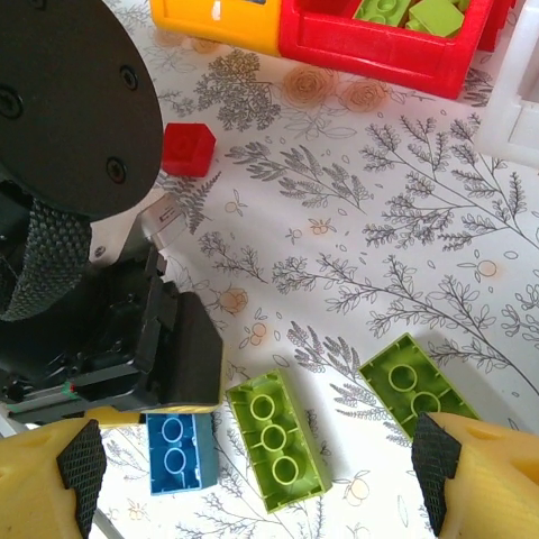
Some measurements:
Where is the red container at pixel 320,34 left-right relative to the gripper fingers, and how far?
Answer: 4.3 cm to the right
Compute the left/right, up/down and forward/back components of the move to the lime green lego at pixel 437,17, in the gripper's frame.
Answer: 10.7 cm to the right, 9.8 cm up, 21.8 cm forward
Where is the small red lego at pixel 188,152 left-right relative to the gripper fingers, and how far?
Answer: 4.3 cm to the left
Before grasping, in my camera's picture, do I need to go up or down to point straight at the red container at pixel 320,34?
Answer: up
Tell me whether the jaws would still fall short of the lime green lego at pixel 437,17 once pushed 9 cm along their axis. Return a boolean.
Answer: true
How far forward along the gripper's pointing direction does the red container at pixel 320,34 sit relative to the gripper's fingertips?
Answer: 23.4 cm
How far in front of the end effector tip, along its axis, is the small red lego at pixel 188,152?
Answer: 23.7 cm
